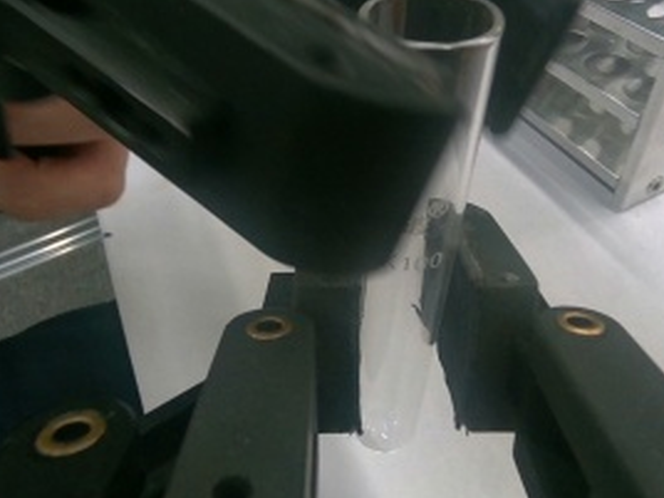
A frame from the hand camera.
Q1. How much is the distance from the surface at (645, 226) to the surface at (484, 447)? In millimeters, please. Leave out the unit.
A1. 118

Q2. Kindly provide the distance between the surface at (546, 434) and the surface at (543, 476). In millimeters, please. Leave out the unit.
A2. 6

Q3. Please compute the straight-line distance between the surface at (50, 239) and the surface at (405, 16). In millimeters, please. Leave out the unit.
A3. 1306

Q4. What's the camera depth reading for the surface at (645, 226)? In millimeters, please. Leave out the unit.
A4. 215

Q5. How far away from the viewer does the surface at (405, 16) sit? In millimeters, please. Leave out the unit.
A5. 72

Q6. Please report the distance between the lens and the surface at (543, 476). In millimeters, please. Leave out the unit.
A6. 71

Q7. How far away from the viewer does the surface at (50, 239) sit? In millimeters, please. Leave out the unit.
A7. 1216

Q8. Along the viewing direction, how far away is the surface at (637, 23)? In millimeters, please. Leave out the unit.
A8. 180

